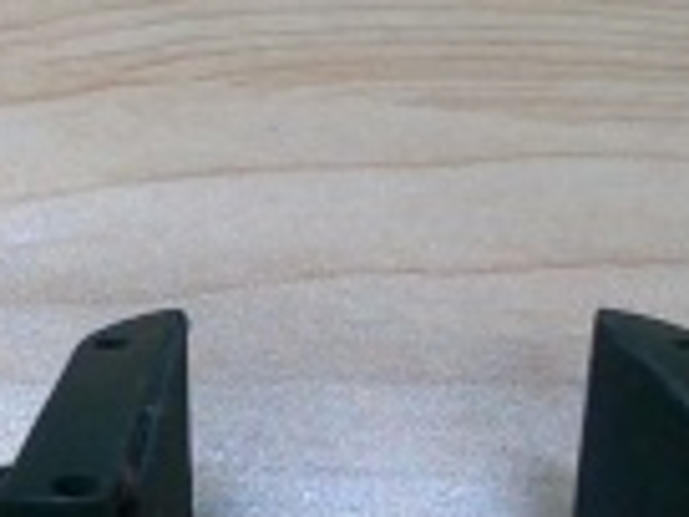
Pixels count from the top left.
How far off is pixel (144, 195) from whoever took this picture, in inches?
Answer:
Roughly 5.2 in.
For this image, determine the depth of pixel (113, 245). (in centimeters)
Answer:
Roughly 12.8 cm.
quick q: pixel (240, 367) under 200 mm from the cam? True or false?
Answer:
True.
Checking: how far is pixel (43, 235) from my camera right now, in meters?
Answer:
Roughly 0.129 m.
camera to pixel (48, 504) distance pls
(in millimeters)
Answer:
Roughly 67 mm.
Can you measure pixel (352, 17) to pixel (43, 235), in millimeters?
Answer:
Roughly 52 mm.
